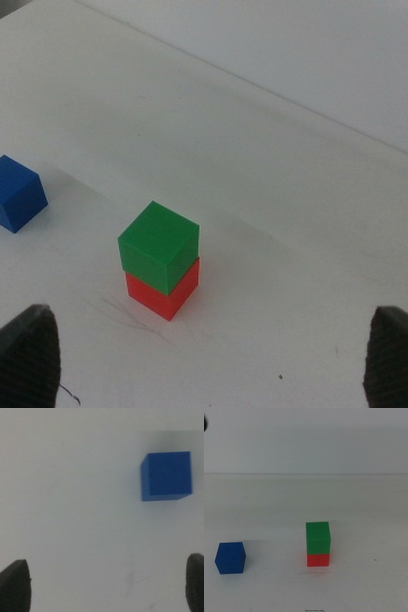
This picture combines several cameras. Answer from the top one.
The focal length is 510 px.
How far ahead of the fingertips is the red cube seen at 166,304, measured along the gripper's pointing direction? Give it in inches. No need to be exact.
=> approx. 12 inches
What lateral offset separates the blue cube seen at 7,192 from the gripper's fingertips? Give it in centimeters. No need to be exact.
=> 19 centimeters left
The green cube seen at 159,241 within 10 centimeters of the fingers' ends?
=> no
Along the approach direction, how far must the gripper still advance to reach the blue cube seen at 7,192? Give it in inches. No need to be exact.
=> approx. 15 inches
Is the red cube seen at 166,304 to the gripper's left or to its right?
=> left
